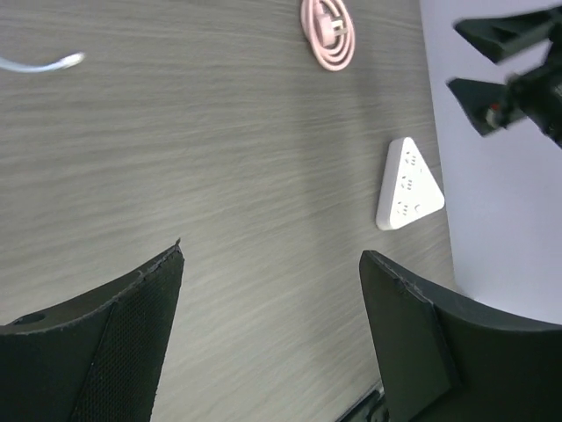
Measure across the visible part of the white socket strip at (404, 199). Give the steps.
True size ≈ 10.2 cm
Edges: (386, 162), (415, 220)
Size in pixels = √((415 − 386)² + (220 − 162)²) = 65 px
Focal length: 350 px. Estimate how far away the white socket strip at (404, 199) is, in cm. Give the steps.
Depth = focal length × true size ÷ size in pixels = 350 × 10.2 ÷ 65 = 54.9 cm
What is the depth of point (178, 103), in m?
0.332
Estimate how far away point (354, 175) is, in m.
0.502
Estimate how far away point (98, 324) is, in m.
0.077
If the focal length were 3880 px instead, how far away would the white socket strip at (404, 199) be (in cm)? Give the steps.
Depth = focal length × true size ÷ size in pixels = 3880 × 10.2 ÷ 65 = 608.9 cm
